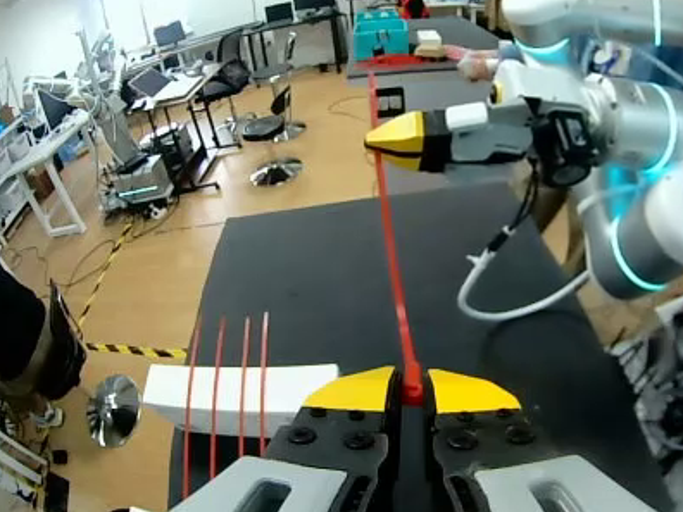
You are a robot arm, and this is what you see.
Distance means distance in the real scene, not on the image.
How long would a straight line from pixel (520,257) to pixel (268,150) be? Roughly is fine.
259 cm
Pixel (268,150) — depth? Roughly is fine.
287 cm
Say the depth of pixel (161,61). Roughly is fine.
416 cm
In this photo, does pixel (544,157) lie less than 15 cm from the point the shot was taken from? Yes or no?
no
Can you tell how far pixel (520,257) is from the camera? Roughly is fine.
62 cm
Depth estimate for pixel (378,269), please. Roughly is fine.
68 cm
